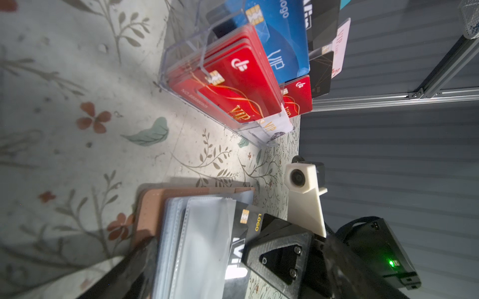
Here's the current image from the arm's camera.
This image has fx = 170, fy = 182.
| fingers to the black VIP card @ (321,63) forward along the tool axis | 5.5 inches. |
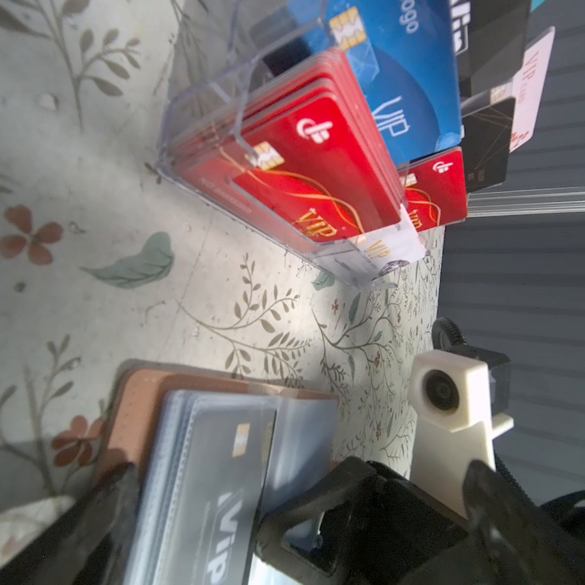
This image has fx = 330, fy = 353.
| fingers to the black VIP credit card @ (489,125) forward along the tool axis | 5.1 inches. |
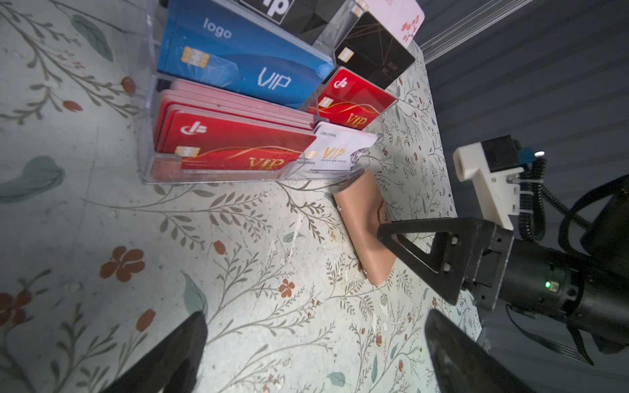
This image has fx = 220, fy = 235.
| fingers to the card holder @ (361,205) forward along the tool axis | 5.6 inches. |
